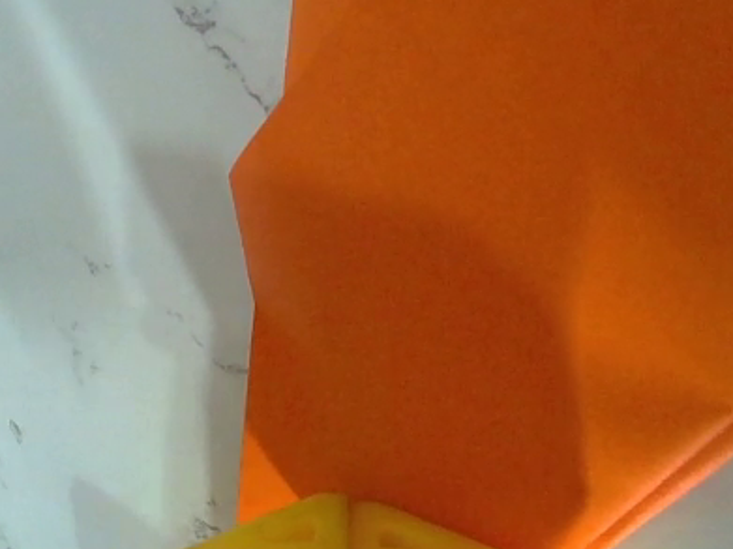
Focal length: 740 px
Prompt: Which has the larger depth value, point x=180, y=426 or point x=392, y=177?
Response: Point x=180, y=426

Prompt: Quick one: depth of point x=355, y=463 in millimetres?
Response: 88 mm

Prompt: How far does the camera sit from point x=688, y=36 in millimetres?
Response: 55 mm

Prompt: How far into the scene is point x=417, y=296, counting from the camera in millimetres?
Response: 76 mm

